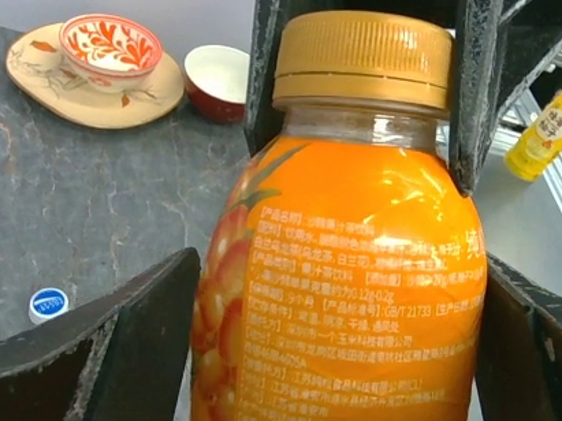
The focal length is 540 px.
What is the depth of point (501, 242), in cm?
76.0
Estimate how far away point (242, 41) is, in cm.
78.6
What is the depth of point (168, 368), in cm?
11.3
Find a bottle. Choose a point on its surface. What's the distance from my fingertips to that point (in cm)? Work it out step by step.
Where the fingertips would meet: at (327, 253), depth ~ 14.9 cm
Bottle: at (339, 300), depth ~ 9.4 cm
Ahead = object depth - fingertip depth = 9.4 - 14.9 = -5.5 cm
Right of the fingertips ~ 0.3 cm
Down from the fingertips ~ 0.1 cm
Total distance = sqrt(ahead**2 + right**2 + down**2) = sqrt((-5.5)**2 + 0.3**2 + 0.1**2) = 5.5 cm
